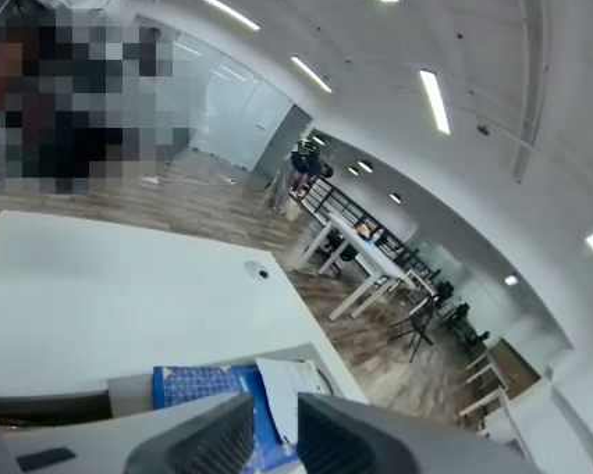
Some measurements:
Prompt: how far away is the blue pack at x=195, y=384 from the camera in this shot
Response: 12 centimetres

Prompt: Give the 3D distance separating the blue pack at x=195, y=384 and the surface at x=286, y=248.
Response: 272 centimetres

Prompt: Along the camera's optical axis, how much farther is the surface at x=336, y=205 than the surface at x=259, y=223?
Response: 271 centimetres

Prompt: What is the distance between the surface at x=235, y=218 and the surface at x=336, y=205, measured point to point?
Response: 363 centimetres

Prompt: please estimate depth for the surface at x=224, y=292
Response: 34 centimetres

Prompt: Relative to the surface at x=235, y=218, how far back does the surface at x=451, y=141 sit?
Response: 105 centimetres

Prompt: camera-to-surface at x=393, y=132 minus camera-to-surface at x=286, y=248?
Response: 172 centimetres

